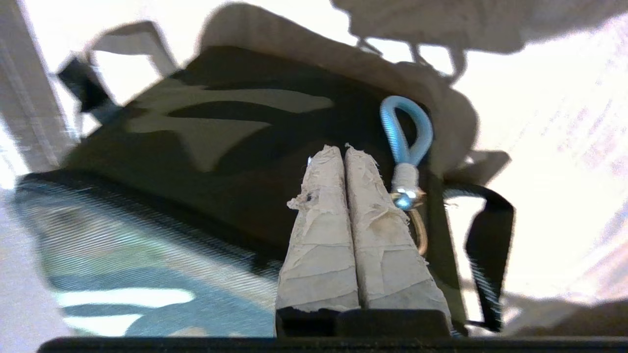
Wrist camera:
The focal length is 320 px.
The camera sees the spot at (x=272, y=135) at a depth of 6.7 inches.
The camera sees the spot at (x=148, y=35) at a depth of 10.4 inches.
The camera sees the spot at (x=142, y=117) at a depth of 6.6 inches.
